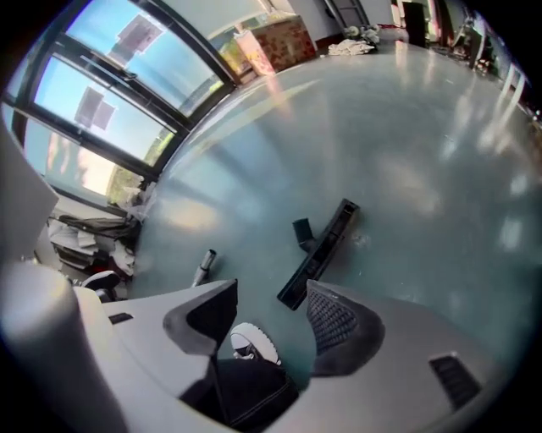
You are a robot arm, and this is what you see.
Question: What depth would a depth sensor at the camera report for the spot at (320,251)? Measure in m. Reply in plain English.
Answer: Close to 0.244 m.

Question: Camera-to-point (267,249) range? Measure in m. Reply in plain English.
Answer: 0.349 m from the camera.

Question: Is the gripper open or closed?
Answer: The gripper is open, with a gap between its two jaws.

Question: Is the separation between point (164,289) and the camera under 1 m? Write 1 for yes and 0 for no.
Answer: 1

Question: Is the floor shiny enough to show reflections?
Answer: Yes, it shows reflections.

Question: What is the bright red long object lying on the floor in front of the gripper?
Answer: The long object on the floor in front of the gripper is black, not bright red, and it has a short piece sticking out from its side.

